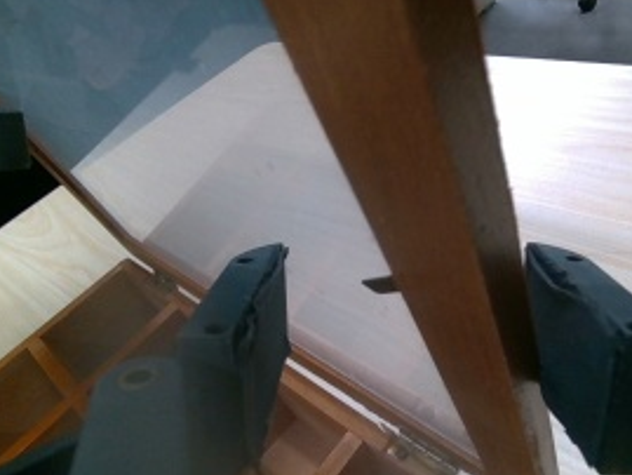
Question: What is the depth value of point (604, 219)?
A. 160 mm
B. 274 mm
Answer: B

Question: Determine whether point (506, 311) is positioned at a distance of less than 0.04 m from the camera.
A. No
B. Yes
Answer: A

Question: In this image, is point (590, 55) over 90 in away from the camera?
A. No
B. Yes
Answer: A

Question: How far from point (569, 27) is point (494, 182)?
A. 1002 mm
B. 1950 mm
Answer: B

